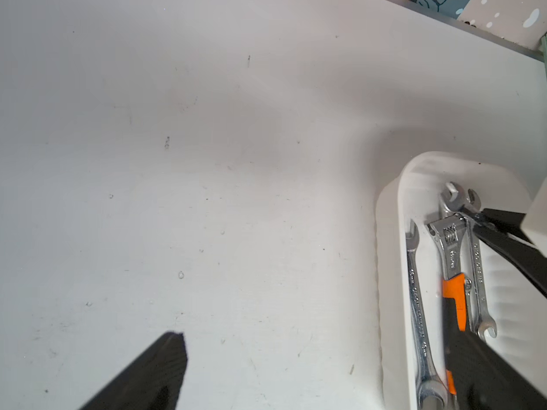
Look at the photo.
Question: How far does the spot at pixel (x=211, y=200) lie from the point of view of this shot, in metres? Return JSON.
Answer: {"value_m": 0.28}

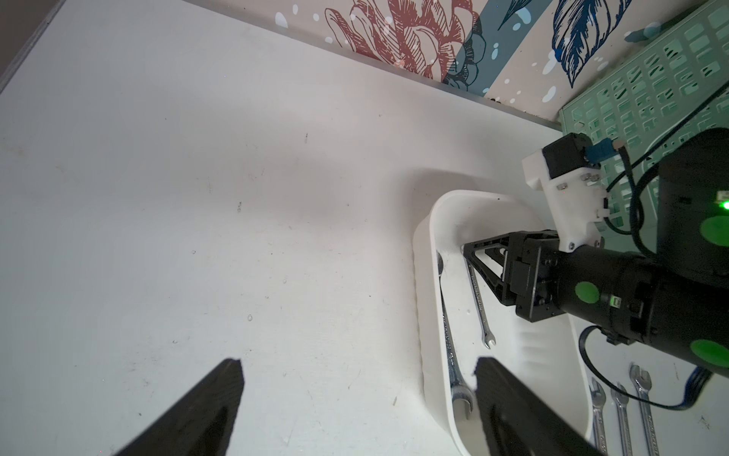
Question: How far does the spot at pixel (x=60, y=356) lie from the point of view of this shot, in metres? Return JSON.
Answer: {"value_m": 0.21}

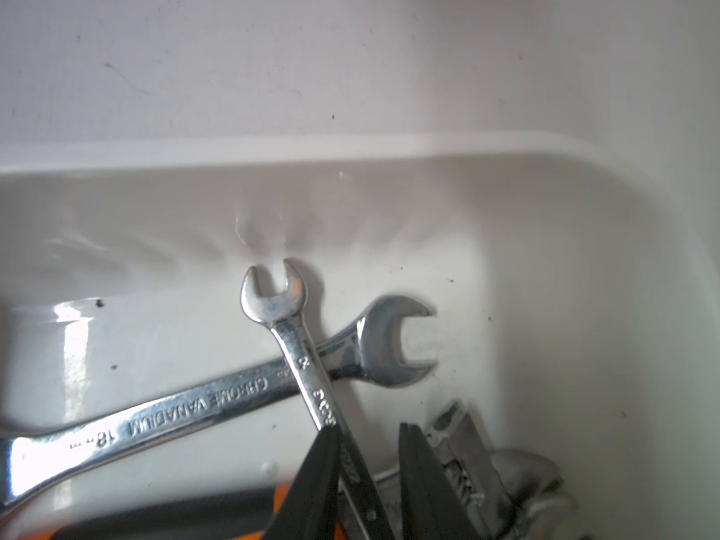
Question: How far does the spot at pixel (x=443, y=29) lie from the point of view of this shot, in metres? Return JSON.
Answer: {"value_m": 0.15}

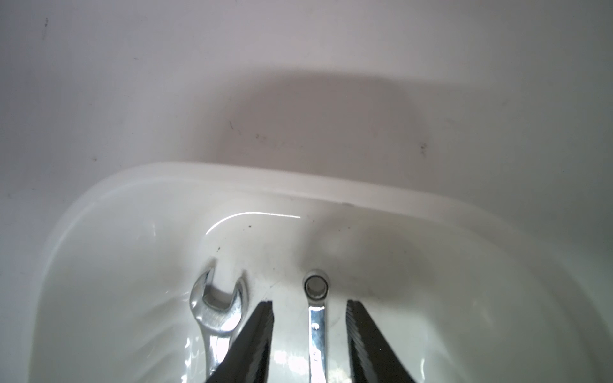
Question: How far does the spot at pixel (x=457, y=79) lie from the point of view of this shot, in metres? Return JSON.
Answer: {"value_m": 0.11}

